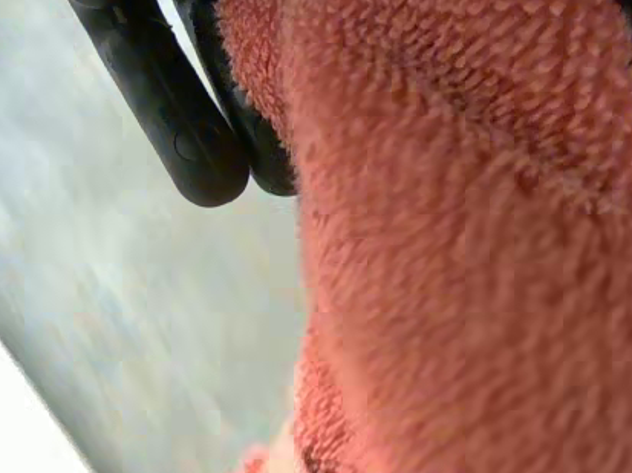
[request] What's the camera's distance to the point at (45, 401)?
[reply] 56.5 cm.
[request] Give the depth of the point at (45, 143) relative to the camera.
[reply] 66.5 cm.
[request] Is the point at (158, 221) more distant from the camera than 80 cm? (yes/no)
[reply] No.
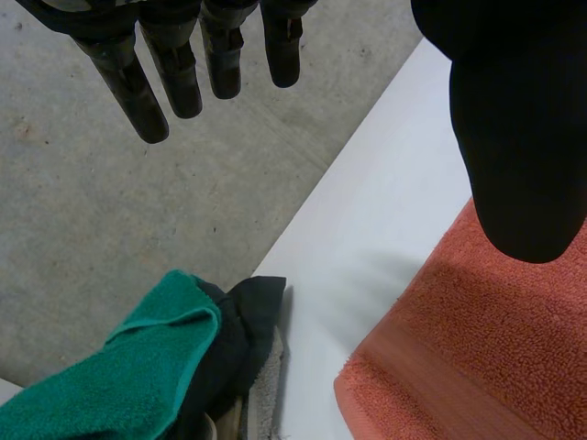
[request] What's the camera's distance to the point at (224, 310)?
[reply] 34.9 cm.
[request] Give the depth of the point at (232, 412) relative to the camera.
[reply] 30.7 cm.
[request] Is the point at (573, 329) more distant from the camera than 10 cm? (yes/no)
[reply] Yes.
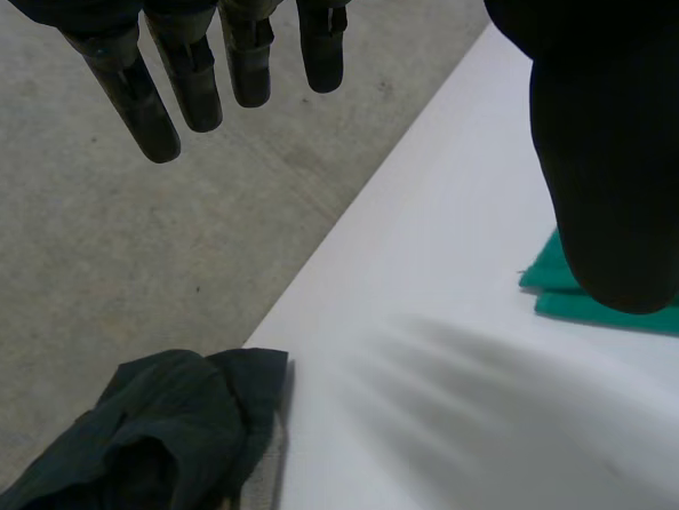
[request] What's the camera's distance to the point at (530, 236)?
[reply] 30.9 cm.
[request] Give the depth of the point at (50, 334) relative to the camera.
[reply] 54.9 cm.
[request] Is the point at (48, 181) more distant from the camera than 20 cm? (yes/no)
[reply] Yes.
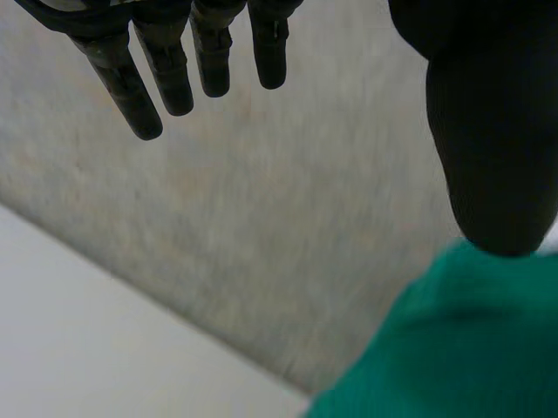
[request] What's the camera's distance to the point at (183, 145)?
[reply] 49.6 cm.
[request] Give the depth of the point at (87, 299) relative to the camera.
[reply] 45.2 cm.
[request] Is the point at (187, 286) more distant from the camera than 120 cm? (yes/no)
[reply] No.
